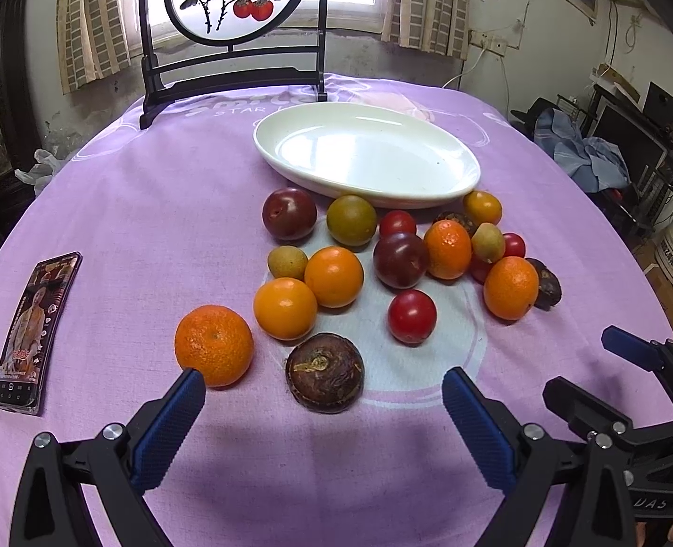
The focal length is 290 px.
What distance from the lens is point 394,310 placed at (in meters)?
0.165

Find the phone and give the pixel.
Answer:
[35, 329]

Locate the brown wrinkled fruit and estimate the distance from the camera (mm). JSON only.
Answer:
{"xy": [325, 371], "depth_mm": 137}

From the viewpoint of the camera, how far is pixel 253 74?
451 mm

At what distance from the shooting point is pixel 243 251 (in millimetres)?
214

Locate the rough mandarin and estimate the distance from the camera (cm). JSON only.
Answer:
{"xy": [213, 345], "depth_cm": 13.1}

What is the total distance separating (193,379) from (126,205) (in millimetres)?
253

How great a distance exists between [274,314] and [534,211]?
32.9 centimetres

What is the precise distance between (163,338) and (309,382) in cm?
10.2

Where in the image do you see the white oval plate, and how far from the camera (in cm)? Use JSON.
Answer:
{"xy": [422, 194], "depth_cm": 21.9}

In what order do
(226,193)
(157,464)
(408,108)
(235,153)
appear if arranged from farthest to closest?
(408,108) > (235,153) > (226,193) > (157,464)

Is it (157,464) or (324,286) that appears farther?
(324,286)

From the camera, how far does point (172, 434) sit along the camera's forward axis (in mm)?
73

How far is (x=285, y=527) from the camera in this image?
0.324ft

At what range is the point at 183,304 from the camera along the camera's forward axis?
0.179 metres

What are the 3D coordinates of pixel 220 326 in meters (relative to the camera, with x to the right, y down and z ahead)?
(-0.059, 0.027, 0.139)

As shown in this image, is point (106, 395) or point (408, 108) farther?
point (408, 108)

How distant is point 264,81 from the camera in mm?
462

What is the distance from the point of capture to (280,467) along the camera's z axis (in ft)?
0.396

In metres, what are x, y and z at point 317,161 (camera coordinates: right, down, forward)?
(-0.020, -0.124, 0.301)

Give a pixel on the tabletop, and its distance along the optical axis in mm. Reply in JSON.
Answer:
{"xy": [139, 216], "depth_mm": 234}
